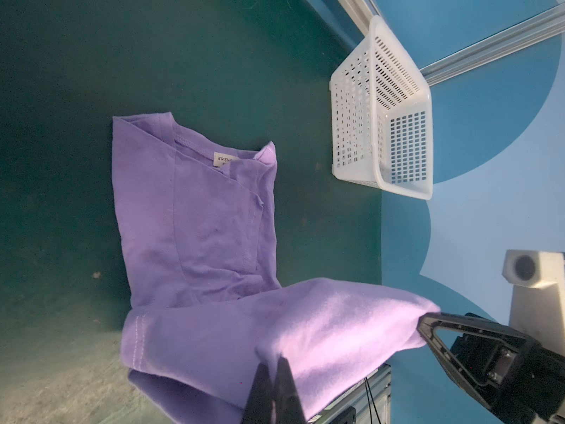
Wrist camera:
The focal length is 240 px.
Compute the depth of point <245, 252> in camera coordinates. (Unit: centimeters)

31.5 cm

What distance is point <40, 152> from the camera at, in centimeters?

18.2 cm

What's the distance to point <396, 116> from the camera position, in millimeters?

638 mm

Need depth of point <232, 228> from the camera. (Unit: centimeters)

30.4 cm

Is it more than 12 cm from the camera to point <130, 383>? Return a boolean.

true

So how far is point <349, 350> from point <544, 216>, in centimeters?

58.9 cm

